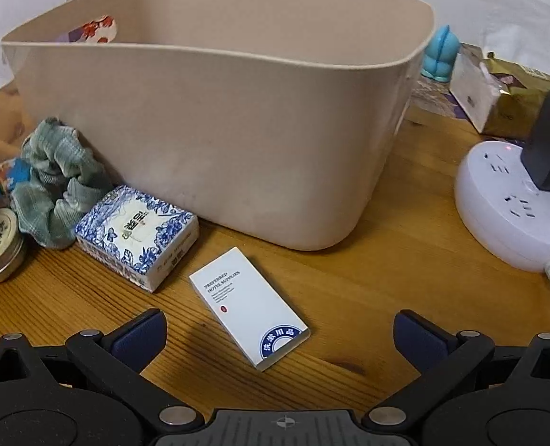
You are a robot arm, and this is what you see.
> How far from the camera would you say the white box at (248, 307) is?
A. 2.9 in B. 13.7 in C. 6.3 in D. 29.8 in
C
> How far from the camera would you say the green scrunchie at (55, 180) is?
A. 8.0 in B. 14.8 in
A
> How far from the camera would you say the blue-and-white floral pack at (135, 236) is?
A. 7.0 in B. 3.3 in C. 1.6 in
A
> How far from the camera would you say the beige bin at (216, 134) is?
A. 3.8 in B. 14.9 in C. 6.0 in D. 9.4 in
C
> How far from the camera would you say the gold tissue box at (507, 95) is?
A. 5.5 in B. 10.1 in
B
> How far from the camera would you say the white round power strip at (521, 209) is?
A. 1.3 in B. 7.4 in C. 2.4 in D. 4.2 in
B
